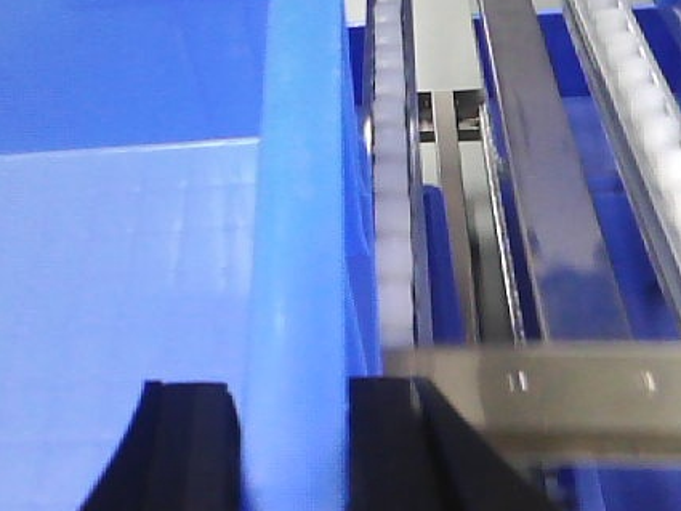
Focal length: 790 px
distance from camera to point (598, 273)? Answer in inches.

Roughly 16.7 in.

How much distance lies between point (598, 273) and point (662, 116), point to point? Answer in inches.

6.0 in

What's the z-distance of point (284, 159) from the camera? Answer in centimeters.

It's roughly 12.4 cm from the lens.

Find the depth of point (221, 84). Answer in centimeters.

Point (221, 84) sits about 31.2 cm away.

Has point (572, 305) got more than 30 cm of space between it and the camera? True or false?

true

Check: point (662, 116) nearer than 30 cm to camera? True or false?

false

